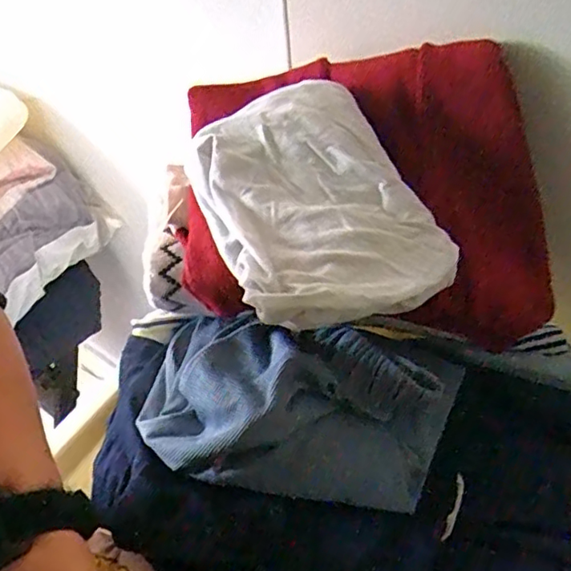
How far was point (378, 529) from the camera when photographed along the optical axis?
1.243 feet

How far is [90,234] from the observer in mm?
1008

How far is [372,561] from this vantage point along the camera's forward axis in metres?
0.37

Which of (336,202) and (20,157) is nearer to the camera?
(336,202)

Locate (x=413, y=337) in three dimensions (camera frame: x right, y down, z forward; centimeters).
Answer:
(10.1, 4.1, 46.3)

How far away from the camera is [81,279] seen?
103.9cm

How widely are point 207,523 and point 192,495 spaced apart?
21 millimetres

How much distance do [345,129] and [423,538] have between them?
0.908 feet

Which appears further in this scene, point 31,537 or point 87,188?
point 87,188

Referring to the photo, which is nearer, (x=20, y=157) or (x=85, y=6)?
(x=85, y=6)

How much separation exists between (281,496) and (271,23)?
417 millimetres

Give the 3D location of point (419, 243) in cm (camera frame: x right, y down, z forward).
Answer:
(8.4, -2.6, 36.7)

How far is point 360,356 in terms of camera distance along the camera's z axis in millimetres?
404

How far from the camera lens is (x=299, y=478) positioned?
385 millimetres

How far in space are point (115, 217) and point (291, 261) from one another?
2.376 feet

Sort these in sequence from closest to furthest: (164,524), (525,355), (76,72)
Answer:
(164,524), (525,355), (76,72)

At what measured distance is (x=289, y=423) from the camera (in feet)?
1.27

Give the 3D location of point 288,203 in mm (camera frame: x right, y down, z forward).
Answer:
(2, -52, 372)

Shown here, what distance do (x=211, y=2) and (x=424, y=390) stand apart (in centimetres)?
48.2

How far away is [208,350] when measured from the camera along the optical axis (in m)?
0.40

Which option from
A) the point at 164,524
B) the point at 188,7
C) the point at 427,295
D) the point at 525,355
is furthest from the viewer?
the point at 188,7

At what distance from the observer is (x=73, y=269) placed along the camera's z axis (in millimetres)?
1027

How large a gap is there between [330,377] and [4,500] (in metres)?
0.21
